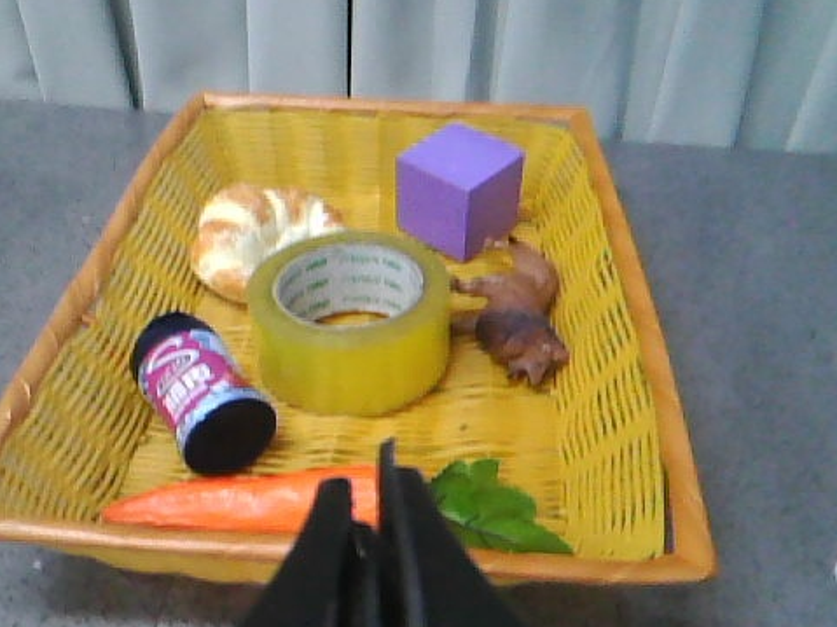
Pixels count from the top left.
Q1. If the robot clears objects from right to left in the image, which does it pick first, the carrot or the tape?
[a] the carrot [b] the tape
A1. b

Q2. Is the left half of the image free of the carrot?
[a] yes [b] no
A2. b

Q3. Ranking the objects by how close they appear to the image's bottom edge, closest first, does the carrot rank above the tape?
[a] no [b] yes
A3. b

